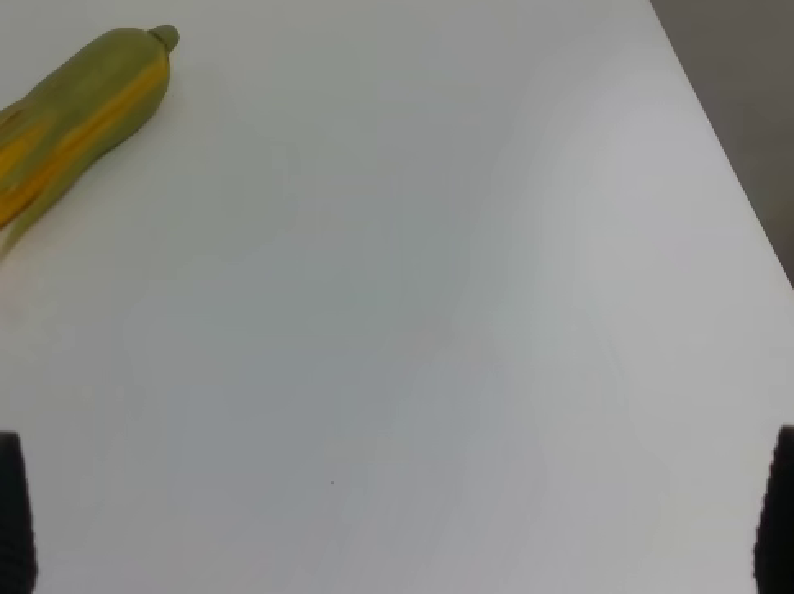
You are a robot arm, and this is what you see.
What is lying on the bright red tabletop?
The tabletop is white, not red; a green and yellow vegetable-like object lies on it.

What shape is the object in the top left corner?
Long and rounded, with a short stub at one end

Which direction and how far sideways to align the fingertips with the corn cob at <31, 148> (inches)? Tell me briefly.
Probably 6.7 inches left.

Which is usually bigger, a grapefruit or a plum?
A grapefruit

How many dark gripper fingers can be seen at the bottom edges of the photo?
There are two dark gripper fingers.

Measured only along the gripper's pointing direction, how far away from the fingertips is the corn cob at <31, 148> (inches)? Tell me briefly.
14.6 inches in the pointing direction.

